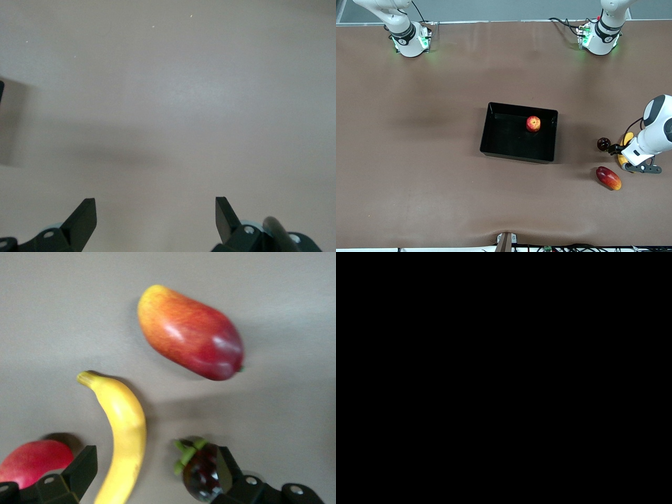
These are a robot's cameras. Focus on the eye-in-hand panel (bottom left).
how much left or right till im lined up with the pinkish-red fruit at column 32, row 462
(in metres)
0.134 to the left
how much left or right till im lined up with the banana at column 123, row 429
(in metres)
0.040 to the left
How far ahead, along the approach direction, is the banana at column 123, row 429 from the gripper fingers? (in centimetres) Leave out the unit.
5.9
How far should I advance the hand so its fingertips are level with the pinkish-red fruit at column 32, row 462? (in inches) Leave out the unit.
1.8
